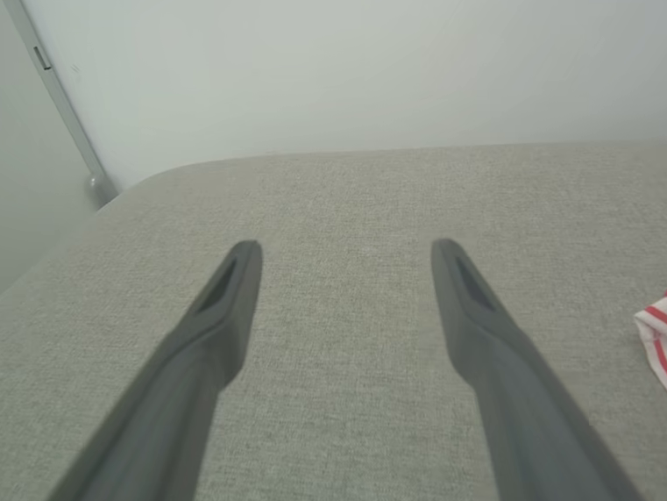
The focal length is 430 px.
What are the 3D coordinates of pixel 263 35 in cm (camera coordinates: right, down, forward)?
(-10.0, -30.9, 60.4)

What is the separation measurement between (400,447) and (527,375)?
0.141m

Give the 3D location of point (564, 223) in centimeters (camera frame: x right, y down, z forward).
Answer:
(16.0, -1.9, 28.6)

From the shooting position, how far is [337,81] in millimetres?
620

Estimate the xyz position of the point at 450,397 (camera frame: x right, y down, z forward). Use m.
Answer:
(0.055, 0.068, 0.203)

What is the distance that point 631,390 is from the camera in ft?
0.612

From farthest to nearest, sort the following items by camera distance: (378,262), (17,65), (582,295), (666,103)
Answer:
(17,65) > (666,103) > (378,262) > (582,295)

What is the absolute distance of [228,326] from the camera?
0.084 m

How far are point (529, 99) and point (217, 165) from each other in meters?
0.423

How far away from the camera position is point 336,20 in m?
0.566

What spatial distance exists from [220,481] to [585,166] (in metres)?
0.351

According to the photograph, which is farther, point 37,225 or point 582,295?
point 37,225

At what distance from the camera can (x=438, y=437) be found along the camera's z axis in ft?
0.624

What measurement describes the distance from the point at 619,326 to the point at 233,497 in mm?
201

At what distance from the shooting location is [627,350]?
0.660ft

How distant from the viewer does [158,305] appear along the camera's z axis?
29.6 cm

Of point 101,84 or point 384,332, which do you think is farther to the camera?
point 101,84

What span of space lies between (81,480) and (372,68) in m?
0.615

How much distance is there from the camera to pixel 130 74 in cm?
70.1

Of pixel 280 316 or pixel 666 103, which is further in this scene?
pixel 666 103

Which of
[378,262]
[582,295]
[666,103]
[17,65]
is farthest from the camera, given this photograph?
[17,65]

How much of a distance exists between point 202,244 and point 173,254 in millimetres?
23

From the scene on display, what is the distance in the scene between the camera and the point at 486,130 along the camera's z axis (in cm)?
60.5
